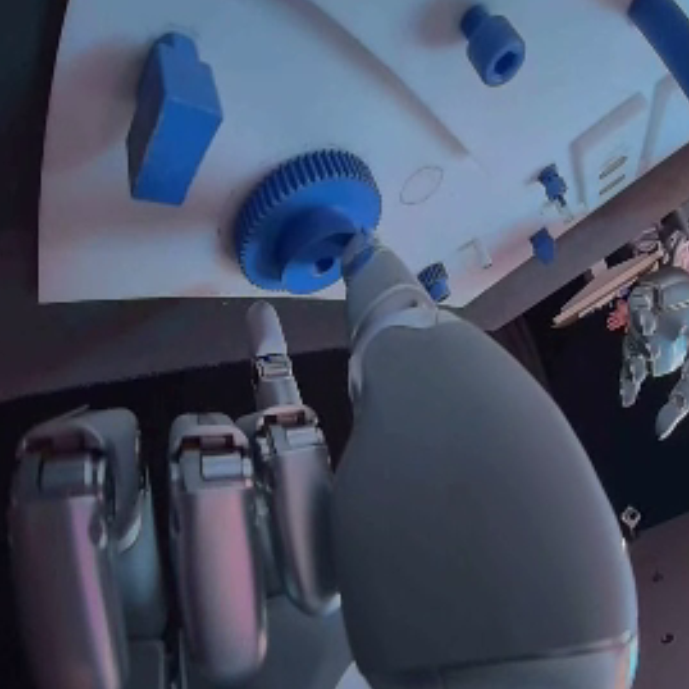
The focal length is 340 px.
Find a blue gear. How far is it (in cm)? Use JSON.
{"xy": [293, 229], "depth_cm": 11.3}
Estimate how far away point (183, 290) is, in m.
0.142
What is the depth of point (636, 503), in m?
2.161
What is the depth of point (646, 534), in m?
2.064
